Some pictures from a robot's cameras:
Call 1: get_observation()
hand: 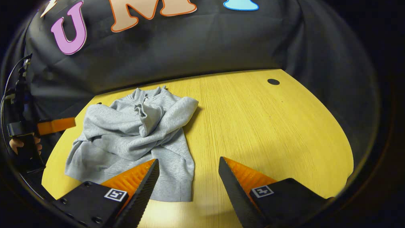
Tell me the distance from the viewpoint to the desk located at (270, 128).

About 291 mm.

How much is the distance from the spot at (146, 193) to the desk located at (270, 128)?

About 304 mm.

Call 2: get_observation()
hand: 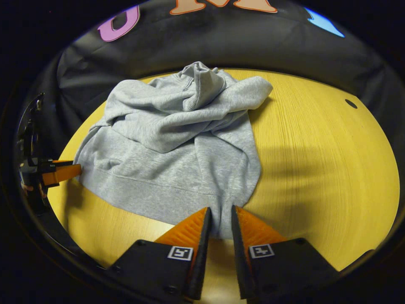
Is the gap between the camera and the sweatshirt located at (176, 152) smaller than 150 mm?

No.

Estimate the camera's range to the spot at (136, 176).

About 176 mm.

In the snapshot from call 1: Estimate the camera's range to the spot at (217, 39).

About 443 mm.

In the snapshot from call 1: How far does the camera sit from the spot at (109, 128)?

About 270 mm.

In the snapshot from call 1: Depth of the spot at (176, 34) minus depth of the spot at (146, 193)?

About 327 mm.

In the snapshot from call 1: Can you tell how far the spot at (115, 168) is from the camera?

About 217 mm.

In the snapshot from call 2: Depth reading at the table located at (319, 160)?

About 148 mm.

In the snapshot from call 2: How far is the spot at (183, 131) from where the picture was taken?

About 188 mm.

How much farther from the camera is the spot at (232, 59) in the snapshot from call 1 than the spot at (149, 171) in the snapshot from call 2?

340 mm.

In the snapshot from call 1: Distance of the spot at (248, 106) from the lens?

About 372 mm.

